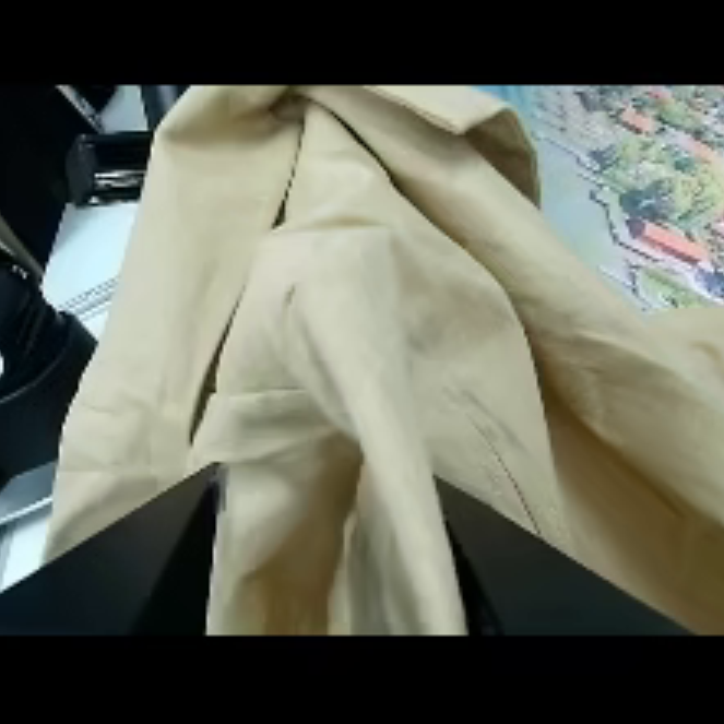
Compare the depth of pixel <715, 273> and pixel <96, 322>. Which is farther? Answer in a sentence.
It would be pixel <96, 322>.

Say which is more distant from the camera: pixel <719, 244> or pixel <60, 158>. Answer in a sentence.
Pixel <60, 158>, it's more distant.

Could you check which is nearer to the camera, pixel <31, 283> or pixel <610, 237>? Tell me briefly.
Pixel <610, 237>.

Camera distance of pixel <27, 371>? A rough figure will do. Answer in a sentence.
The depth is 59 centimeters.

So how far is pixel <27, 371> from pixel <715, 273>? A rough figure will do. Answer in a sentence.
It's about 50 centimeters.

Estimate the real-world distance between pixel <60, 158> and pixel <719, 244>. A rough figure will do. Answer in a sentence.
The distance is about 93 centimeters.

